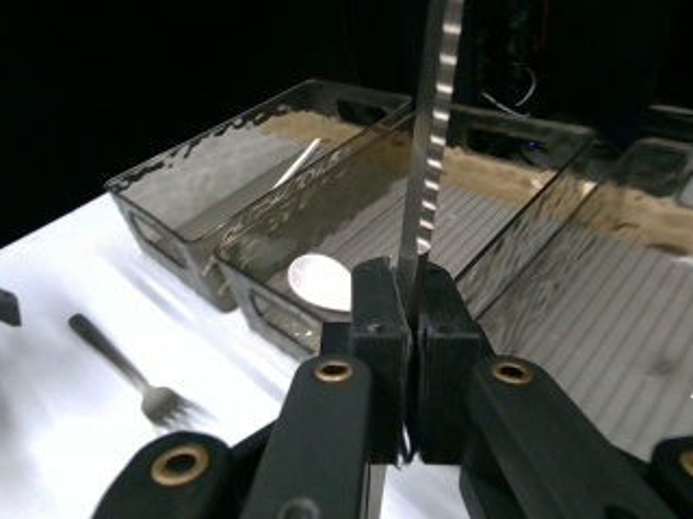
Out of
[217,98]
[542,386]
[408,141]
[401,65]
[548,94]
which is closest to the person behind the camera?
[542,386]

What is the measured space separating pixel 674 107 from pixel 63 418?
2087 millimetres

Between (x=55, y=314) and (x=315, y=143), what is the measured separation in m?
0.331

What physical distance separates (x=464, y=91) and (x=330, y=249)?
45.00 inches

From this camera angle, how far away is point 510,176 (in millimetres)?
424

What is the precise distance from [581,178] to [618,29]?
125.1cm

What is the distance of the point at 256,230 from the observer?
360 millimetres

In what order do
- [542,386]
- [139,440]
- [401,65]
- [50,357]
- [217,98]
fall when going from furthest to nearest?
[401,65] > [217,98] > [50,357] > [139,440] > [542,386]

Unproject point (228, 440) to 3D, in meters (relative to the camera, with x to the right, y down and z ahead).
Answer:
(-0.074, 0.114, 0.295)

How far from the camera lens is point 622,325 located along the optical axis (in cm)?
30.8

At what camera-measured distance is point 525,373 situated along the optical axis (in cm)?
6.9

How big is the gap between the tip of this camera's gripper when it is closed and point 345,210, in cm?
31.1

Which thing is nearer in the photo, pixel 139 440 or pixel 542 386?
pixel 542 386

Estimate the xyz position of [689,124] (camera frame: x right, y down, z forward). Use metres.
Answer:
(1.207, -0.476, 1.638)

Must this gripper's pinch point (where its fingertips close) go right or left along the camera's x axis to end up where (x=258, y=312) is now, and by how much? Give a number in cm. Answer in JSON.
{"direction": "left", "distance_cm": 6.9}

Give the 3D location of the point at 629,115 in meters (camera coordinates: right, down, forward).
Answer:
(0.835, -0.426, 1.378)

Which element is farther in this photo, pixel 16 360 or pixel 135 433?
pixel 16 360

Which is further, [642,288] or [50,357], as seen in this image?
[50,357]

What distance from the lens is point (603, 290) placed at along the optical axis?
0.332 meters

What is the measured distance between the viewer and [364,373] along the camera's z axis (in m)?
0.068

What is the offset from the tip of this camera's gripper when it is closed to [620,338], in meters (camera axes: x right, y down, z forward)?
(0.167, 0.044, 0.188)

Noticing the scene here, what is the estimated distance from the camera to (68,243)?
1.654 feet

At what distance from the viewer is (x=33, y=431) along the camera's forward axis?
0.327m

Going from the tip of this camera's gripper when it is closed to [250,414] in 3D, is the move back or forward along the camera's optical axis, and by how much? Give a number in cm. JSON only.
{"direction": "forward", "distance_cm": 19.4}

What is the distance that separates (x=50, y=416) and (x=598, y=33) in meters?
1.627

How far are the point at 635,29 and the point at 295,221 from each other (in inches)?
51.58

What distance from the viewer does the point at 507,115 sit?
39.9cm
